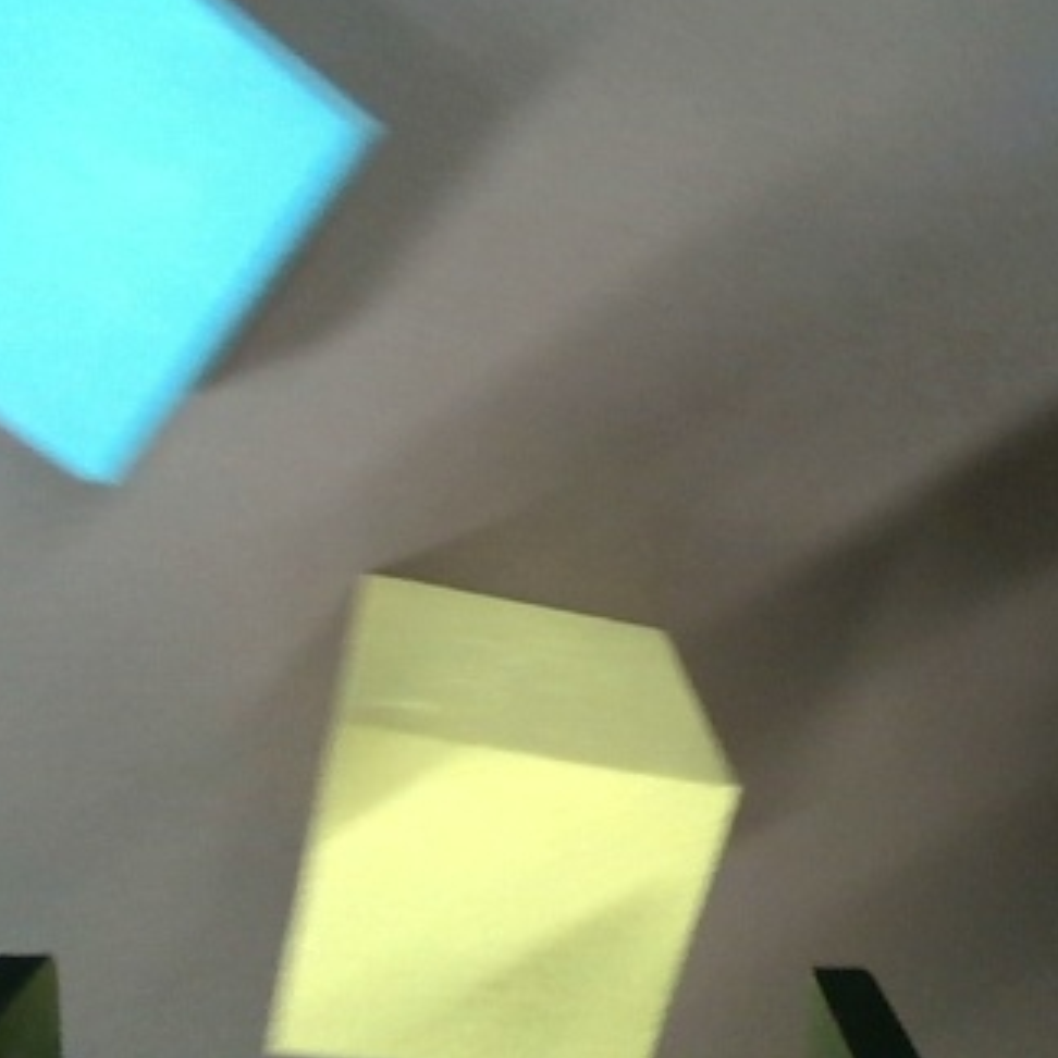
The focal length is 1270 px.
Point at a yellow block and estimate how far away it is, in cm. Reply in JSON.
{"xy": [527, 785], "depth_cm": 18.5}
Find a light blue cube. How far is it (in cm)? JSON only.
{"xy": [14, 138], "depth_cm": 15.5}
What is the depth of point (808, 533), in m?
0.242
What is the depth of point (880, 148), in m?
0.218
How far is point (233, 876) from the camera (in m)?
0.260
